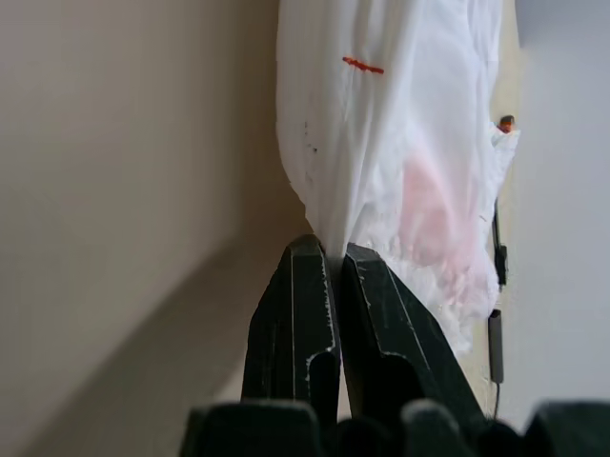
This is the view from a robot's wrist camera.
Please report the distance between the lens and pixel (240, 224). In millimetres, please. roughly 97 mm
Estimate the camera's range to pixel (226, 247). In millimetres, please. roughly 94 mm
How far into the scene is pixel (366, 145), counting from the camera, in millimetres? roughly 77 mm
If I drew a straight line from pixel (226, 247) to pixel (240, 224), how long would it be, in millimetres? roughly 7 mm
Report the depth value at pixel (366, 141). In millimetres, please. roughly 77 mm
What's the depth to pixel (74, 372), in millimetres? roughly 70 mm
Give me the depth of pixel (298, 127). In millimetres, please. roughly 84 mm
